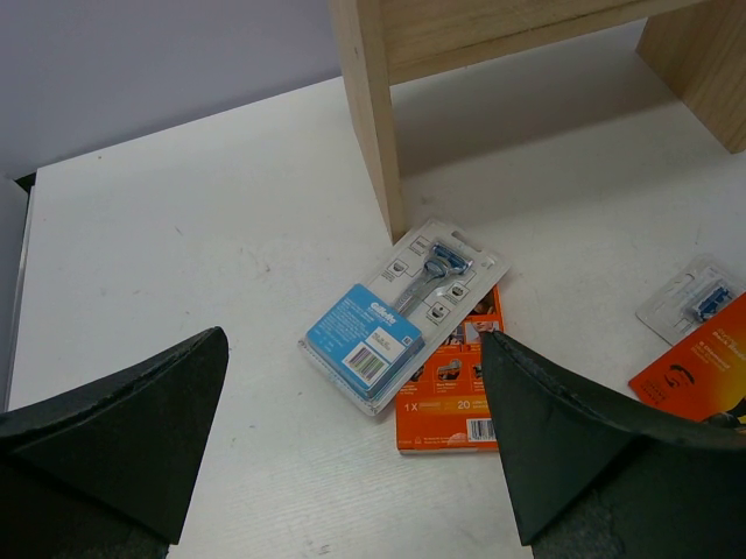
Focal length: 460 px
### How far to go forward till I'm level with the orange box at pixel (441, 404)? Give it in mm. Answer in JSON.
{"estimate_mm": 83}

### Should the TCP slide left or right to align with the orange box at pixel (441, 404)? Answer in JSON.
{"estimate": "right"}

